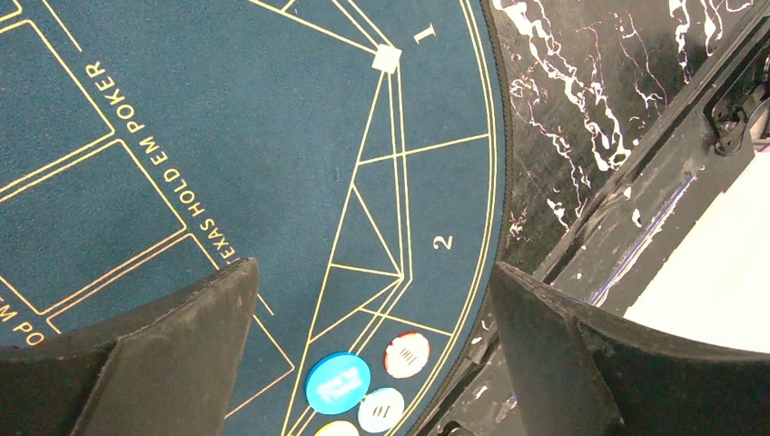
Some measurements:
- the blue disc breadth (m): 0.051
- true distance the blue disc at (338, 382) to the round dark-blue mat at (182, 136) (m): 0.201
- camera-nearest of the blue disc and the round dark-blue mat: round dark-blue mat
